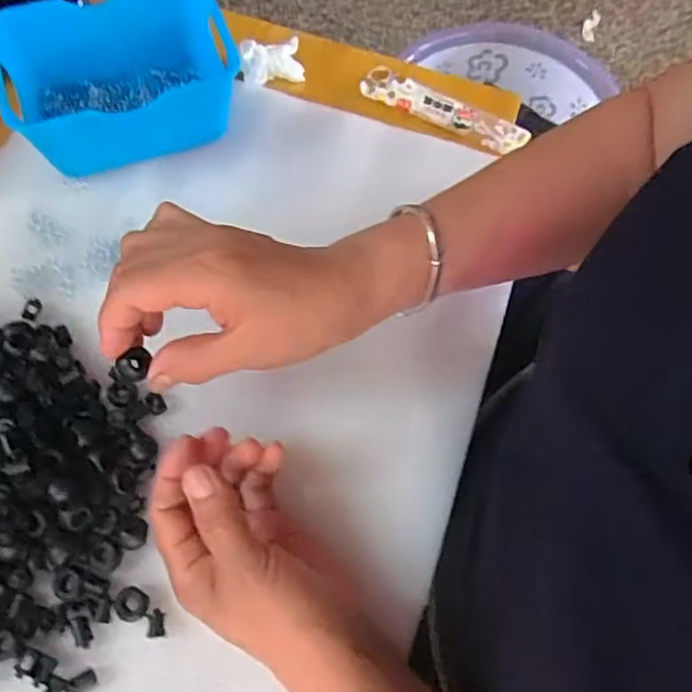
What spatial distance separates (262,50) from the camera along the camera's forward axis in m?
0.484

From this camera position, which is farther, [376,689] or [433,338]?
[433,338]

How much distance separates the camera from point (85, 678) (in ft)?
1.020

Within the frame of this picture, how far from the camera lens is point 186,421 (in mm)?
368

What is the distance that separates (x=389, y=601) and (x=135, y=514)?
0.491 feet

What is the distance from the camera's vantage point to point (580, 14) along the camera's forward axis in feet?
4.160

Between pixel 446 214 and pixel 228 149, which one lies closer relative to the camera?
pixel 446 214

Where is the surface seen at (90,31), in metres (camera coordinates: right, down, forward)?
(-0.177, -0.217, 0.431)

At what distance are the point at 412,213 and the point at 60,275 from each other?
0.233 metres

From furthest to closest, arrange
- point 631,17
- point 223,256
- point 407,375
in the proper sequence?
point 631,17 > point 407,375 > point 223,256

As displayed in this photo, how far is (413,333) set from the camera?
39.7 cm

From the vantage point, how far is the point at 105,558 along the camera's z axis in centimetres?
33.1

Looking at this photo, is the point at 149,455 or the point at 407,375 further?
the point at 407,375

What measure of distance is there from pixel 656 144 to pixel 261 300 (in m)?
0.214

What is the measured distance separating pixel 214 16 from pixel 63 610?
1.267 feet

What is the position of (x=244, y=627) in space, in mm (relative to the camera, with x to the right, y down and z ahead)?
(-46, 128, 279)

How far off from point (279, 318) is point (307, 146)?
22.0cm

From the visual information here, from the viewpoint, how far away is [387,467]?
0.379 m

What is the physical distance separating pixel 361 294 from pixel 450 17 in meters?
1.134

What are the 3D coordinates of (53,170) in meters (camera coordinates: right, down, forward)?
(-0.203, -0.122, 0.429)

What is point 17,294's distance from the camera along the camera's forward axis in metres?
0.395

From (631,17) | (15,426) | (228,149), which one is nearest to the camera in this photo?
(15,426)

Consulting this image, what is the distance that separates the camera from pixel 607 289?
37.1 cm
